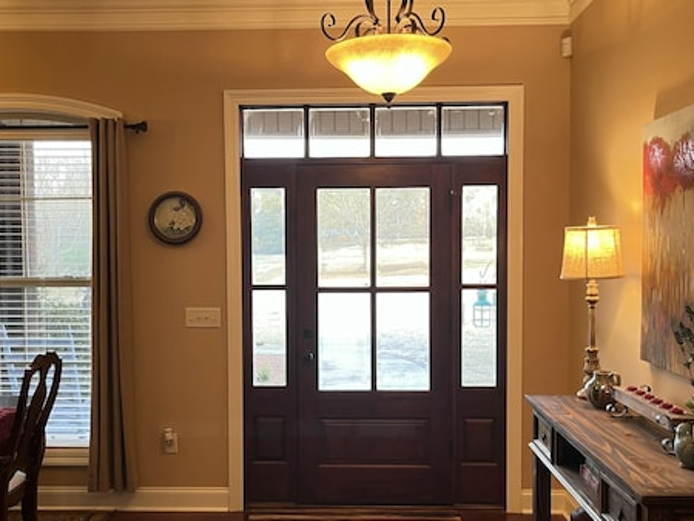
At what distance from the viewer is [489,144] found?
4.13 m

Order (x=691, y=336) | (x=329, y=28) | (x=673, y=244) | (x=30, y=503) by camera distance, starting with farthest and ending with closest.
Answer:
1. (x=329, y=28)
2. (x=30, y=503)
3. (x=673, y=244)
4. (x=691, y=336)

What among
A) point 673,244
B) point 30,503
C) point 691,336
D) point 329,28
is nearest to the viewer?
point 691,336

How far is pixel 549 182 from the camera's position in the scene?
4.06m

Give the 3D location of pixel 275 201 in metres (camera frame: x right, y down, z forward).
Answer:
(-0.43, -0.35, 4.12)

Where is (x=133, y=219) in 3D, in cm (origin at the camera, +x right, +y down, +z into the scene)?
(-126, -24, 407)

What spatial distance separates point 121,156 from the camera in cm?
397

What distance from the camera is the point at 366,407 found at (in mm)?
4120

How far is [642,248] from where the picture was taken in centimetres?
298

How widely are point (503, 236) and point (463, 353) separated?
73 centimetres

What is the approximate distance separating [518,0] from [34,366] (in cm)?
322

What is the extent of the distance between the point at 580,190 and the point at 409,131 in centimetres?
103

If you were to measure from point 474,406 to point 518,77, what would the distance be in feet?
6.35

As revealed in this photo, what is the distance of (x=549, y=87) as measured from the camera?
4063 mm

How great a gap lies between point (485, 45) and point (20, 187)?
9.44 ft

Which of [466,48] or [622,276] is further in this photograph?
[466,48]

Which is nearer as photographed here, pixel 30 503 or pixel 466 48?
pixel 30 503

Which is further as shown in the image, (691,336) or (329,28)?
(329,28)

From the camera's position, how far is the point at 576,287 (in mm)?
3942

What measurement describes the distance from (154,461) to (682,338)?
3106 mm

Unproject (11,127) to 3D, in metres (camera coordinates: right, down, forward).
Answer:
(-2.01, -0.80, 4.13)

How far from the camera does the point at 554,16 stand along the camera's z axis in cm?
403

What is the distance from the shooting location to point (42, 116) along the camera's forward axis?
4104mm
